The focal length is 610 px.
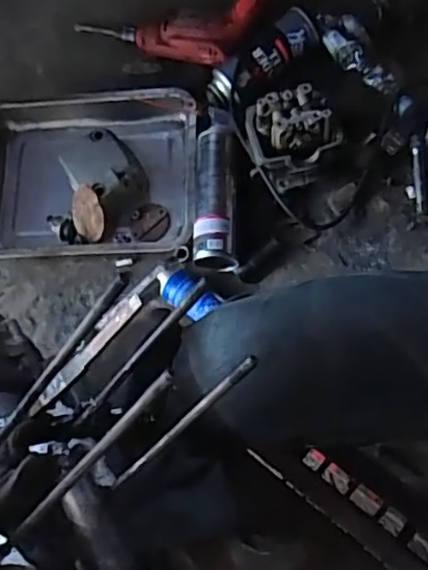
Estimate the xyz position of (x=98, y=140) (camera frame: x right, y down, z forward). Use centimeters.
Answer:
(-16.7, -21.3, 95.8)

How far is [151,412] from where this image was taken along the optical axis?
0.45 metres

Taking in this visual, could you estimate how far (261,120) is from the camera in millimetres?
856

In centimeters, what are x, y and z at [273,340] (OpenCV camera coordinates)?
(4.2, 3.9, 42.0)

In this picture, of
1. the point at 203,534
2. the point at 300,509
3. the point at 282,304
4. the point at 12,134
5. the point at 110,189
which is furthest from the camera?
the point at 12,134

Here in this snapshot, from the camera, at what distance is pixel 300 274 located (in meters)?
0.88

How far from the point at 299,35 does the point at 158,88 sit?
22.6 cm

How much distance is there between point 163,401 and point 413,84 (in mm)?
691

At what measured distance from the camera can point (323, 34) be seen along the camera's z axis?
36.65 inches

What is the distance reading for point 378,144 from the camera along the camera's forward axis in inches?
35.65

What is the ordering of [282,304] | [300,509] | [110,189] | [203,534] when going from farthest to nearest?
1. [110,189]
2. [300,509]
3. [282,304]
4. [203,534]

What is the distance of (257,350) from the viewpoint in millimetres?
413

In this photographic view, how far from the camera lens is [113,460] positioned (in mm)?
430

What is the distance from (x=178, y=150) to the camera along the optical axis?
1.00 m

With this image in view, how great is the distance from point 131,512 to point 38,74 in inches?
36.68

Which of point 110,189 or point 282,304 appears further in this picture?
point 110,189

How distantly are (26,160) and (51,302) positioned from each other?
23.8 centimetres

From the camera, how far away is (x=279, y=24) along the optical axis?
0.93m

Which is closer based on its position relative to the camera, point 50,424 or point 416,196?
point 50,424

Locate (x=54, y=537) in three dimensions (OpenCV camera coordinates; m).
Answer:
(-0.092, 0.148, 0.362)

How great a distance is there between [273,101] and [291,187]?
0.396 ft

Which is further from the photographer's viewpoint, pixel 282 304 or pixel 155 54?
pixel 155 54

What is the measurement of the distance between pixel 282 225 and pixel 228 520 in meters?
0.57
